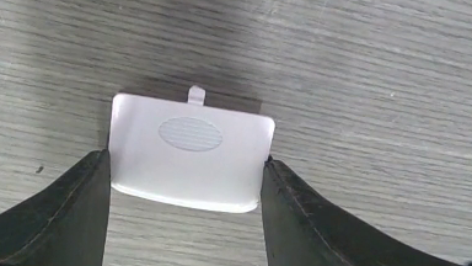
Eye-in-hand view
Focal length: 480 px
(1) Find the true width of the small white battery cover. Measure in millimeters. Answer in a sentence.
Solution: In reality, the small white battery cover is 46mm wide.
